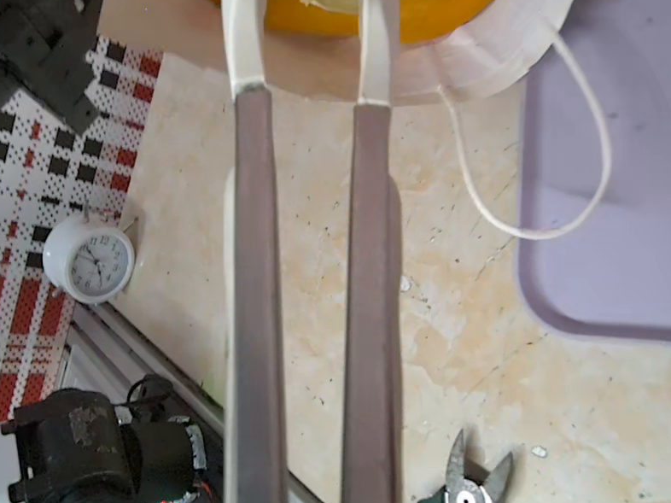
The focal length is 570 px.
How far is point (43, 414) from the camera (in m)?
0.410
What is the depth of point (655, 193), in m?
0.274
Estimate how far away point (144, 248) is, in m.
0.631
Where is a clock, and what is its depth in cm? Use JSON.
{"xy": [89, 249], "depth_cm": 60.3}
